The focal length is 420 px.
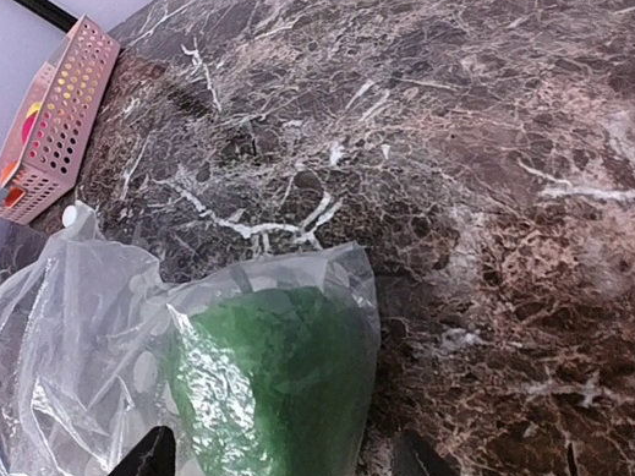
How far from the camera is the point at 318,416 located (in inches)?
5.12

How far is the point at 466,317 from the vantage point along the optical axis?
0.524 feet

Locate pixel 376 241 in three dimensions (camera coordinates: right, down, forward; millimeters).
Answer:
(28, 2, 196)

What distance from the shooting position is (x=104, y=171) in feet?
1.365

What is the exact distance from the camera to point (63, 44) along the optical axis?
0.544 m

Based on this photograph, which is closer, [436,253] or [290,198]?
[436,253]

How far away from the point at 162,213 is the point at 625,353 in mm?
307

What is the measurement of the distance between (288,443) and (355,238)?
10.8cm

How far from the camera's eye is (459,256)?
0.558 ft

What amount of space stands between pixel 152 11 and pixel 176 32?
17.1cm

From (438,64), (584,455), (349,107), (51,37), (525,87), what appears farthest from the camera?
(51,37)

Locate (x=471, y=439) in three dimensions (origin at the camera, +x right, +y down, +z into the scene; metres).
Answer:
(0.060, 0.076, 0.140)

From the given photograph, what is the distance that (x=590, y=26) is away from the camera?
6.40 inches

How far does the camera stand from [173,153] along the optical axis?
1.096 feet

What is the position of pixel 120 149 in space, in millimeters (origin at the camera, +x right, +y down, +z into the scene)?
(-211, -96, 410)

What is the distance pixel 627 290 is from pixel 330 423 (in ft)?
0.389

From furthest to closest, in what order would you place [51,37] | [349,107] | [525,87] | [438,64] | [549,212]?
[51,37]
[349,107]
[438,64]
[525,87]
[549,212]

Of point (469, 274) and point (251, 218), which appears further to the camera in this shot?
point (251, 218)

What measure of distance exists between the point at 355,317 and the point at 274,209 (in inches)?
4.06

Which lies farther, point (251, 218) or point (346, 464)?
point (251, 218)

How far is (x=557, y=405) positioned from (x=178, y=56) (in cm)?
44.9

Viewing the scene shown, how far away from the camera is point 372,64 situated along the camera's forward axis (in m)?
0.237

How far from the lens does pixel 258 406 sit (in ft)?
0.396
